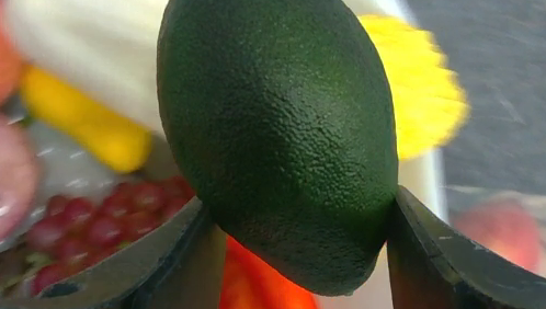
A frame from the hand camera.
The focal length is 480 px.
1. Compared with the surface at [457, 261], is the surface at [46, 153] farther from the camera?
Yes
2. How far is the surface at [228, 158] from me, looking through this camera? Reply in plain English.
Its depth is about 10.2 cm.
3. What distance is the surface at [531, 30] from the camera at? Reply in plain English.
It's about 61.9 cm away.
